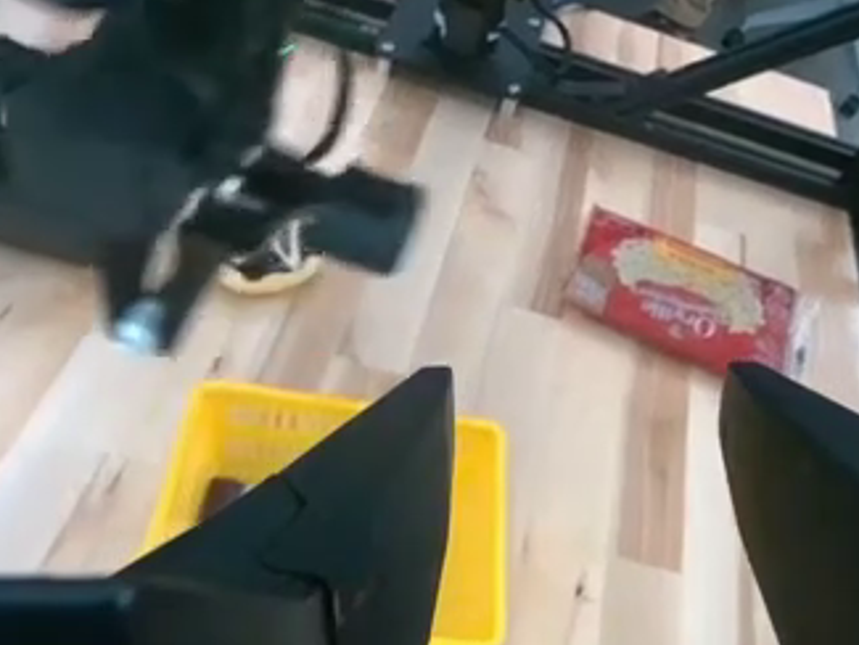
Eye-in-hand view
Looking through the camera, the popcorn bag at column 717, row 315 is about 0.595 m away.
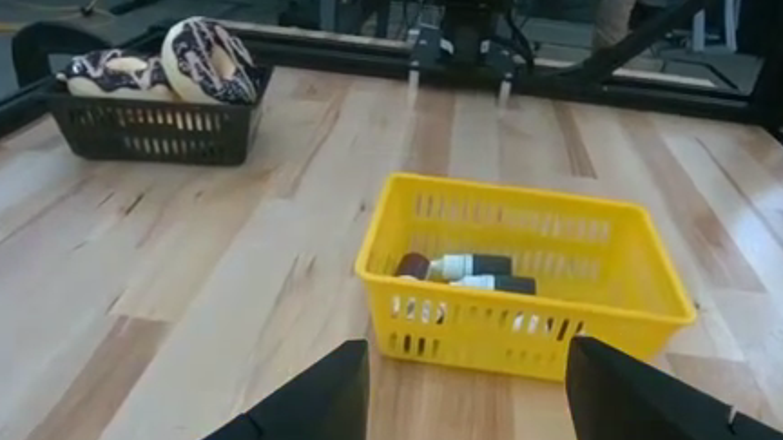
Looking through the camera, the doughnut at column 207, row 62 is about 0.452 m away.
